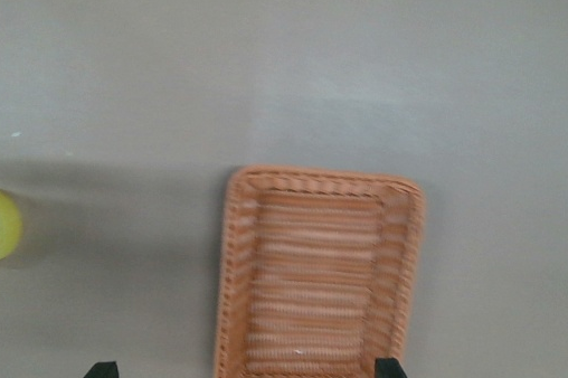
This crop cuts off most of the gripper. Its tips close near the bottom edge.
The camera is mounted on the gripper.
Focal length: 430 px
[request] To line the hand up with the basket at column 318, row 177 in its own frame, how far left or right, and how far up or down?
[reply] right by 0.066 meters / up by 0.056 meters
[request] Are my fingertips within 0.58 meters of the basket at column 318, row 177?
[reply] yep
